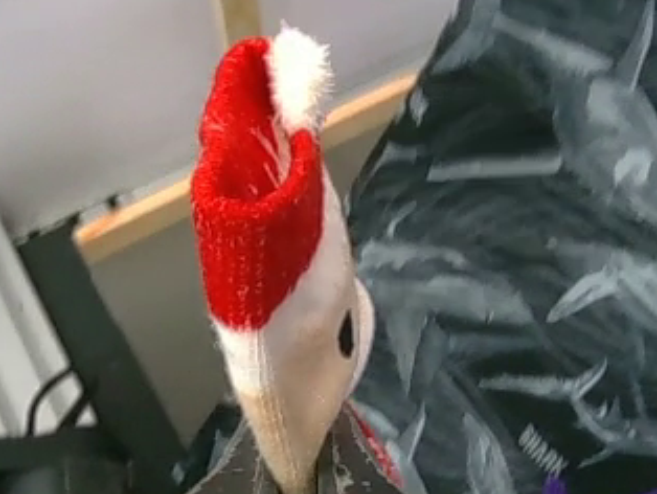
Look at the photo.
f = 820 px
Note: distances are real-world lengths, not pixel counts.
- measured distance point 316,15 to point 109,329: 28.3cm
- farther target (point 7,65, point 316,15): point 316,15
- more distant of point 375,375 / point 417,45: point 417,45
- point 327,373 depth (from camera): 10.7cm
